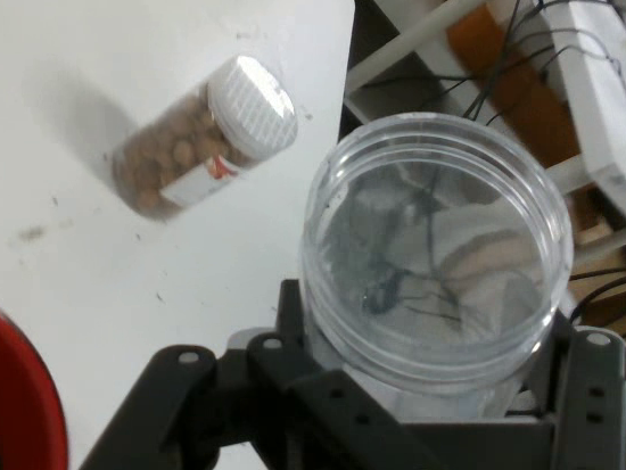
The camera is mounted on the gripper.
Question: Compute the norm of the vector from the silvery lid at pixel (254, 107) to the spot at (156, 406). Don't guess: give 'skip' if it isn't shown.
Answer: 0.32 metres

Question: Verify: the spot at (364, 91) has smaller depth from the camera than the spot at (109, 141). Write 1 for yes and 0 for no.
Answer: 0

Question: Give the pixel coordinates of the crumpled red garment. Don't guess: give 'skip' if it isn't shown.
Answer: skip

